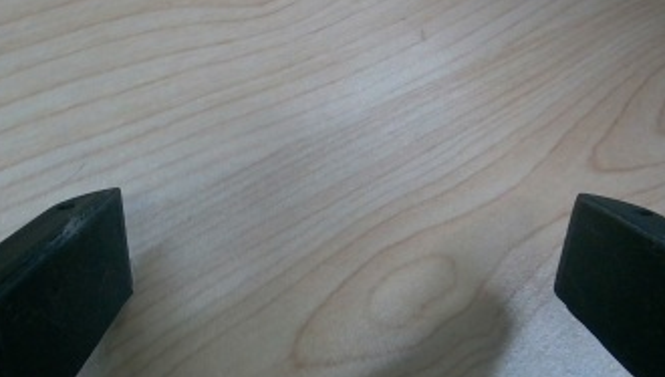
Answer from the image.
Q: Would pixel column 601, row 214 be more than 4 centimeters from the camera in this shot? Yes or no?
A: Yes.
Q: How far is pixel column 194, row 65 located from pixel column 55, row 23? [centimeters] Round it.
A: 4 centimeters.
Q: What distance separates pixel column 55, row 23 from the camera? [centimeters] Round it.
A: 12 centimeters.
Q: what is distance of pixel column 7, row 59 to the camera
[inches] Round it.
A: 5 inches.
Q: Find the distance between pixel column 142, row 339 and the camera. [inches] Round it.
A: 4 inches.
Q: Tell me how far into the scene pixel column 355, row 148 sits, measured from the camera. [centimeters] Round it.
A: 12 centimeters.
